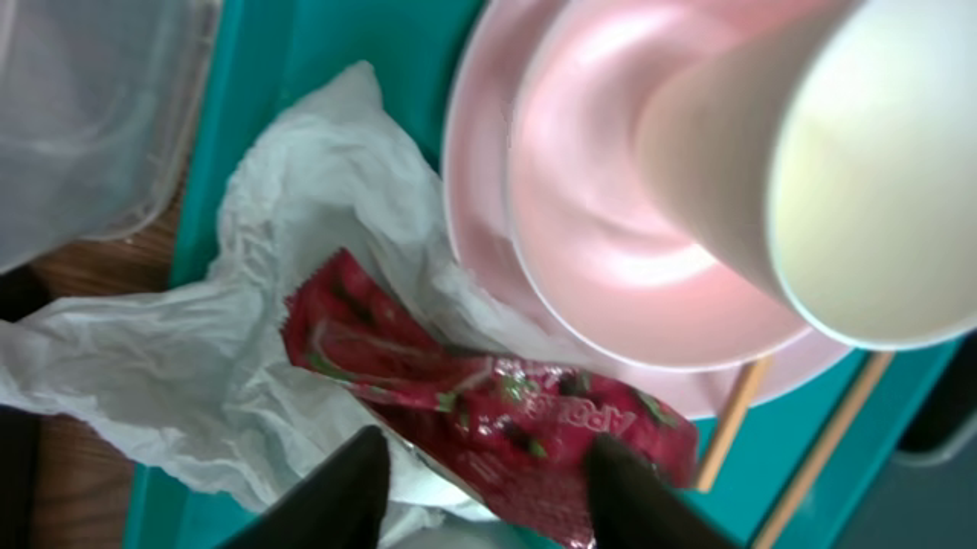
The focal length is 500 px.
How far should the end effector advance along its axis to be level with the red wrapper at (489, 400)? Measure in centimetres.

4.1 centimetres.

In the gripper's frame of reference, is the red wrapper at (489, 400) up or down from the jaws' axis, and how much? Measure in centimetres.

2.2 centimetres down.

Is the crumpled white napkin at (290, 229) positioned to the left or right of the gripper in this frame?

Left.

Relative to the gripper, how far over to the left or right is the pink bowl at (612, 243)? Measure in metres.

0.046 metres to the right.

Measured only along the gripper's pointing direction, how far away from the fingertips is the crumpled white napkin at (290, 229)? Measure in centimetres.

7.7 centimetres.

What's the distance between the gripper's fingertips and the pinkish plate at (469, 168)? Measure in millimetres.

94 millimetres.

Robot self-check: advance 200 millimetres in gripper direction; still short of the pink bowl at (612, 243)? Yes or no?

No.

